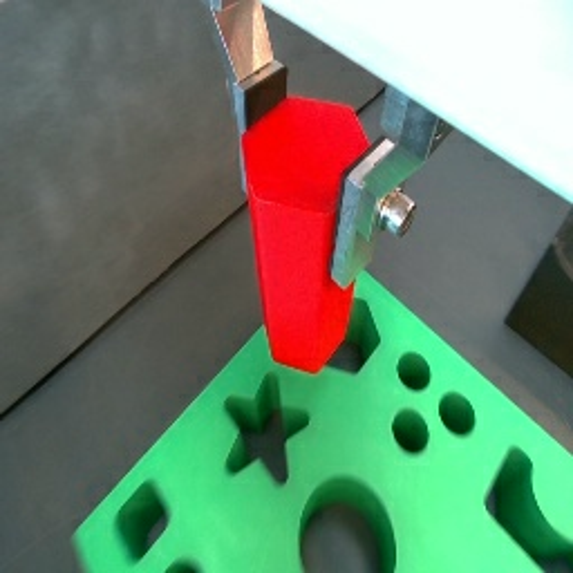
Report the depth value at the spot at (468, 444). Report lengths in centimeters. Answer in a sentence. The distance from the camera to the spot at (468, 444) is 20.5 centimeters.
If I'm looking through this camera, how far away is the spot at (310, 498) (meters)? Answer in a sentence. The distance from the camera to the spot at (310, 498) is 0.200 meters.
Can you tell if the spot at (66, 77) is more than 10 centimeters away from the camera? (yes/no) yes
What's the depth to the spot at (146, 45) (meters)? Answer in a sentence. The spot at (146, 45) appears at a camera distance of 0.320 meters.
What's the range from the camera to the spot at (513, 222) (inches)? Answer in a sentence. Looking through the camera, the spot at (513, 222) is about 13.7 inches away.
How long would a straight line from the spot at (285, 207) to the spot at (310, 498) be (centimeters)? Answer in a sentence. A straight line from the spot at (285, 207) to the spot at (310, 498) would be 13.7 centimeters long.
